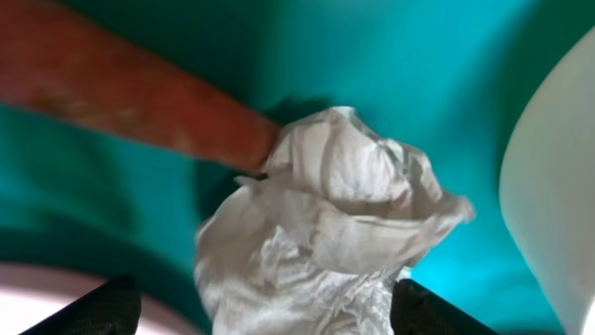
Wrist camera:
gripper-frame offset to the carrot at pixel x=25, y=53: 4 cm left, then 7 cm up, then 1 cm back
